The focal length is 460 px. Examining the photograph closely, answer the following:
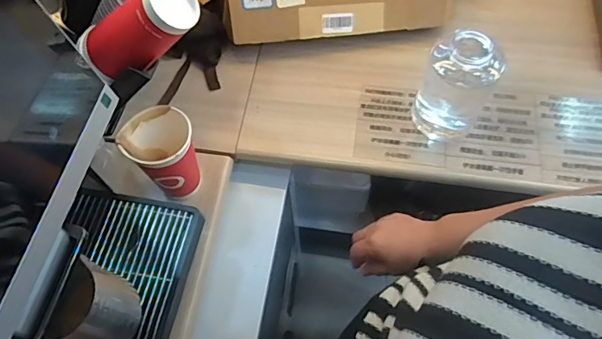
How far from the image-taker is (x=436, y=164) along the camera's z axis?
69.2 centimetres

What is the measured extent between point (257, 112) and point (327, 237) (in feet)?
2.527

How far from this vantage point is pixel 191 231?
0.589 meters

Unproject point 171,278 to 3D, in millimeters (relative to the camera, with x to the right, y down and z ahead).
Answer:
(-157, 133, 560)

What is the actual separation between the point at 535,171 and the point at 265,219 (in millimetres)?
407

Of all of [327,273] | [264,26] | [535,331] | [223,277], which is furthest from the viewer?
[327,273]

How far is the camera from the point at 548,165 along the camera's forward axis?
0.682m

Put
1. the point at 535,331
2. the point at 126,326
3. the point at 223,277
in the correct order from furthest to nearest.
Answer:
the point at 223,277 > the point at 126,326 > the point at 535,331

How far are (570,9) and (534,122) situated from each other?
262 mm

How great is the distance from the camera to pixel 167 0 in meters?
0.506

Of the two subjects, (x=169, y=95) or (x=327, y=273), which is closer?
(x=169, y=95)

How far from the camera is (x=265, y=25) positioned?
2.437 feet

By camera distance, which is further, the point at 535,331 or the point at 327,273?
the point at 327,273

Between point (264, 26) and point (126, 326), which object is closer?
point (126, 326)

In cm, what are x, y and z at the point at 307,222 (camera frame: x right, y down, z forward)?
(1.8, 15.9, 139.0)

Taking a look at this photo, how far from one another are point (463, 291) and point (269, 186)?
467 mm

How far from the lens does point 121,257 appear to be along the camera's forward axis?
564 mm

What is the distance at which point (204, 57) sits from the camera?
767 millimetres

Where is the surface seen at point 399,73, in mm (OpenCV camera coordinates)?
(165, -161, 768)

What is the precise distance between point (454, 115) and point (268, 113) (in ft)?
0.943

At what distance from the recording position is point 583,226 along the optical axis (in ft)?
0.964

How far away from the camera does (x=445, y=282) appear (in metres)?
0.332

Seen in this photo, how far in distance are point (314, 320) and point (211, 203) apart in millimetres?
839
